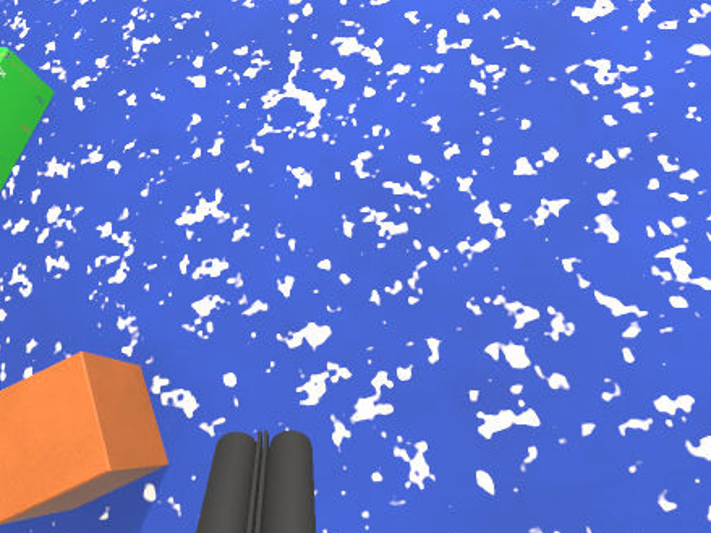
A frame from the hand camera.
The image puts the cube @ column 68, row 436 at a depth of 15 cm.
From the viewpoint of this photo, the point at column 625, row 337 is 18 cm away.
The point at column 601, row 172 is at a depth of 20 cm.
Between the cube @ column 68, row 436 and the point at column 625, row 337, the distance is 18 cm.
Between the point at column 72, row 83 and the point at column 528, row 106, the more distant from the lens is the point at column 72, row 83.
